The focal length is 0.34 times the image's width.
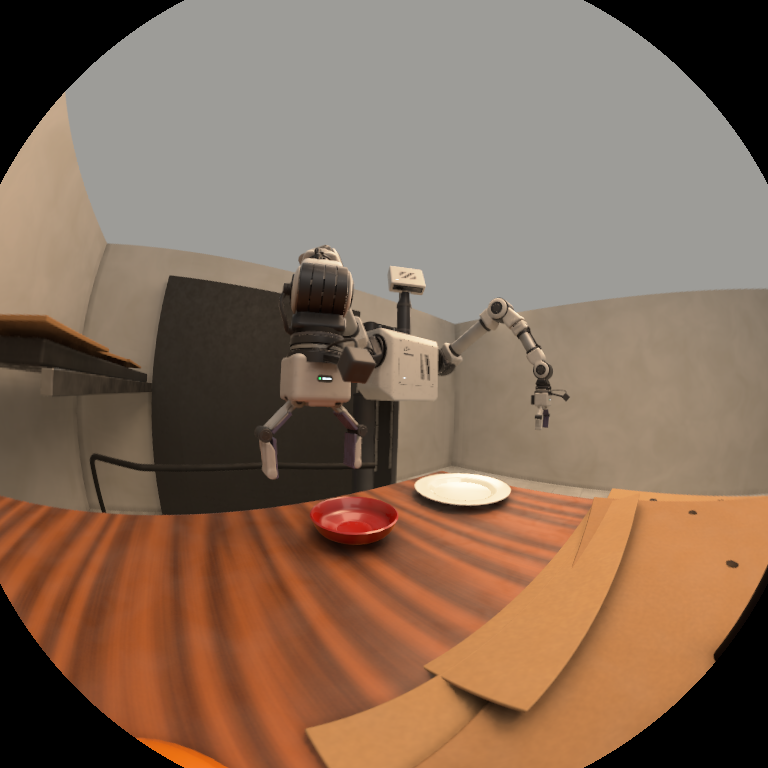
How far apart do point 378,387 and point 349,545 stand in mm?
700

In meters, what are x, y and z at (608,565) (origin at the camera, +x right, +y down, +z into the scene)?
(0.197, 0.160, 0.127)

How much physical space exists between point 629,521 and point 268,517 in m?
0.470

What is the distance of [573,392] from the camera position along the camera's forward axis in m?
2.208

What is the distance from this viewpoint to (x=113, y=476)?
1.028 m

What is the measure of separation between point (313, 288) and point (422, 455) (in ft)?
9.599

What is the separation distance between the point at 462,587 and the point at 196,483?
1.917 metres

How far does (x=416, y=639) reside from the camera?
0.122 metres

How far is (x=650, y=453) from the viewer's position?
148.0cm

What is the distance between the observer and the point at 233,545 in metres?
0.221

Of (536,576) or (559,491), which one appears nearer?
(536,576)

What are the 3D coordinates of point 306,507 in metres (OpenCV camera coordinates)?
(-0.120, 0.191, 0.360)

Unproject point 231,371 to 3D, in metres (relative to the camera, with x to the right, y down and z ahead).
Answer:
(-1.075, -0.088, 1.624)

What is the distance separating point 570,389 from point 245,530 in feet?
9.505

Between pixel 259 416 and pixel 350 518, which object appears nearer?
pixel 350 518

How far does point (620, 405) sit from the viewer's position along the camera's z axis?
179.4cm

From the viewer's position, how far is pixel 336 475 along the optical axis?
2153mm

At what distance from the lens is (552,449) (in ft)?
7.672

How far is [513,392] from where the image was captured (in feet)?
9.070

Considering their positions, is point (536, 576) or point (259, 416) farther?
point (259, 416)

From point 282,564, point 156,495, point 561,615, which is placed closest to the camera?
point 561,615

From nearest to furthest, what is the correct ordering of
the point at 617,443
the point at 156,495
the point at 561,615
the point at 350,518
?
1. the point at 561,615
2. the point at 350,518
3. the point at 156,495
4. the point at 617,443

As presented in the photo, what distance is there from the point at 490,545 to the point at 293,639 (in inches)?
9.32
